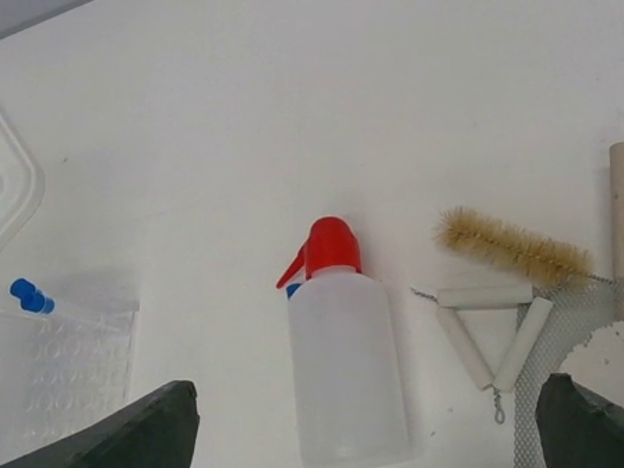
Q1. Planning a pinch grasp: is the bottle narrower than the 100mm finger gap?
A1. yes

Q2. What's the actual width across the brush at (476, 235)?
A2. 25mm

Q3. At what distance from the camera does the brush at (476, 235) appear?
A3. 351mm

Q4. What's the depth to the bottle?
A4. 313mm

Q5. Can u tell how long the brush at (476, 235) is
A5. 91mm

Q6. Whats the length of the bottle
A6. 148mm

